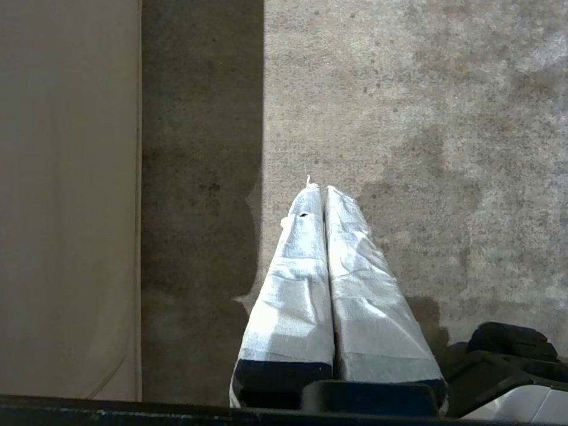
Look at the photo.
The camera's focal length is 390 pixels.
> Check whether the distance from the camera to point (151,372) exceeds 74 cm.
nope
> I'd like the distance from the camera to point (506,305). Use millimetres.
593 mm
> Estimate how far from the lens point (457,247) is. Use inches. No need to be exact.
23 in
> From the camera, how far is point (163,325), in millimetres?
584 mm
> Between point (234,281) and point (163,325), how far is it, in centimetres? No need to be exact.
13 cm
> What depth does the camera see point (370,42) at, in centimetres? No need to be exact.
58 cm
